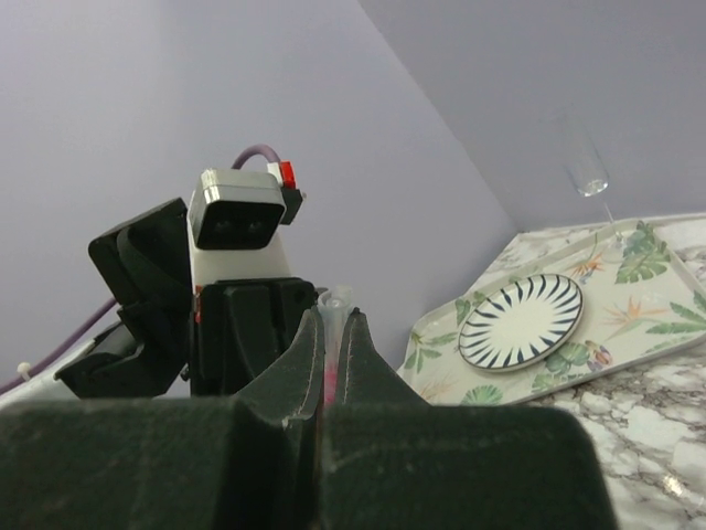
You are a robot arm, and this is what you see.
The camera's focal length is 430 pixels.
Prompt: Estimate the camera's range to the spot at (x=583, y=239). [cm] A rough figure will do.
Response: 74 cm

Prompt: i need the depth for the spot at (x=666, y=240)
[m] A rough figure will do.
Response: 0.63 m

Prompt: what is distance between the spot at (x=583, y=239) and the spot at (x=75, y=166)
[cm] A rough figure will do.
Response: 82 cm

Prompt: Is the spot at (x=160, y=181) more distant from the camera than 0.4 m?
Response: Yes

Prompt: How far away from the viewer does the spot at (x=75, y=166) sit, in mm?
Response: 638 mm

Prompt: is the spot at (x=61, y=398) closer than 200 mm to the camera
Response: No

